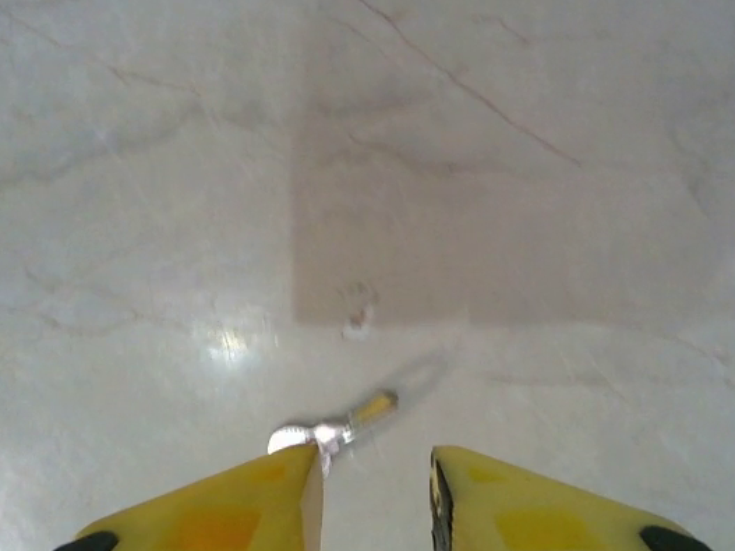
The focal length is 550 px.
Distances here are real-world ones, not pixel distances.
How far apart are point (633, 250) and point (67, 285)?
11.9 cm

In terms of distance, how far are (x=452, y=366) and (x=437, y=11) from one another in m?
0.072

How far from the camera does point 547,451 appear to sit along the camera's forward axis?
0.430 ft

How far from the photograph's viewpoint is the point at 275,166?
0.349 ft

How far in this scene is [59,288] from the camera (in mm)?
116

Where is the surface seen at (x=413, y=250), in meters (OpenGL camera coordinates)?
(0.009, 0.005, -0.112)

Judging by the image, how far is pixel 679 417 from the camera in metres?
0.127

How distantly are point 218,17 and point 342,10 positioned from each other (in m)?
0.022

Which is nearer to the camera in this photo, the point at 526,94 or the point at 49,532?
the point at 526,94

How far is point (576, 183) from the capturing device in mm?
107

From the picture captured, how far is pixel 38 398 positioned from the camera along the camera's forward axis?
127 mm

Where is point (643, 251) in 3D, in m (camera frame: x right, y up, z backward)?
(0.057, 0.005, -0.112)

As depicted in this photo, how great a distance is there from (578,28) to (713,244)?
0.053m

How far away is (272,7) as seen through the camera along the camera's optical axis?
0.314 feet

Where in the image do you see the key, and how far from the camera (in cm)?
(339, 427), 12.9 cm

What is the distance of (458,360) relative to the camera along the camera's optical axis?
0.400 ft

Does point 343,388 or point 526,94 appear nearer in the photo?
point 526,94
